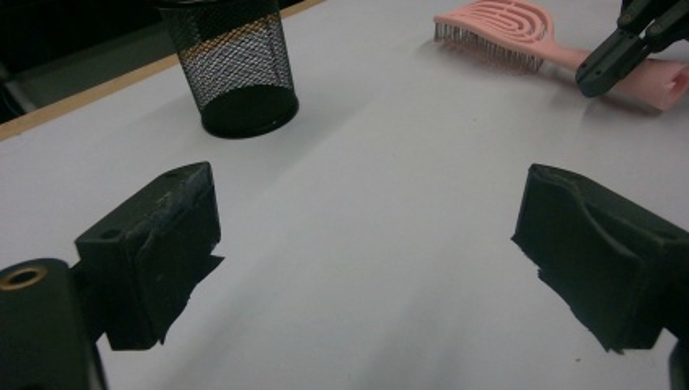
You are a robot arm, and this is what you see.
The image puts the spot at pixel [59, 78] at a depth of 136.6cm.
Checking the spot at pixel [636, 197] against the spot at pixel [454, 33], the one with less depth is the spot at pixel [636, 197].
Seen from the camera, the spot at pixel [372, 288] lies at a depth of 16.5cm.
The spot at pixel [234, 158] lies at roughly 25.6cm from the camera.
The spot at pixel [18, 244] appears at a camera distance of 20.8cm.
